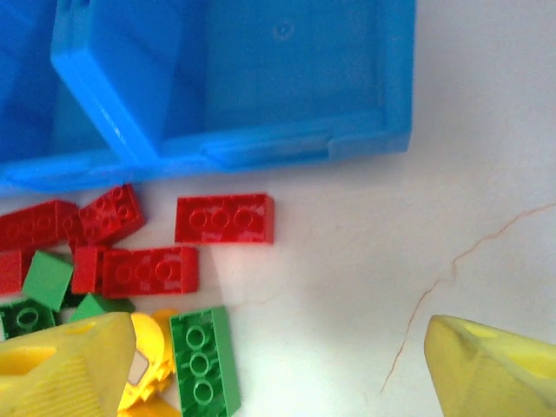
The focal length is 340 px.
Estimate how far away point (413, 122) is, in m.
0.22
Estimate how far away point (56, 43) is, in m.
0.16
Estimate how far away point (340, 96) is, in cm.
23.2
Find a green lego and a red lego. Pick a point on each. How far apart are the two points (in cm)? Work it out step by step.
Green lego: pixel (205, 364), depth ~ 21.5 cm
Red lego: pixel (215, 219), depth ~ 22.4 cm
Offset across the image ~ 9.2 cm
Depth offset = 22.4 - 21.5 = 0.9 cm
Distance = sqrt(offset across the image**2 + depth offset**2) = sqrt(9.2**2 + 0.9**2) = 9.2 cm
